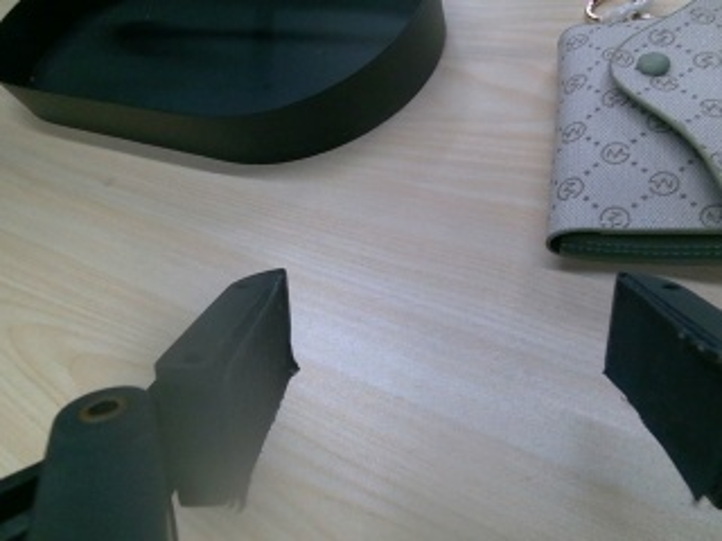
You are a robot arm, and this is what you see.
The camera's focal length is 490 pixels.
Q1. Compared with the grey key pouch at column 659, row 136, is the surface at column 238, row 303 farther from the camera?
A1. No.

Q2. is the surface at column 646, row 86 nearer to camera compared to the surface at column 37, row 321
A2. Yes.

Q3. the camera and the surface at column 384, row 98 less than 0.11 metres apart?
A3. No.

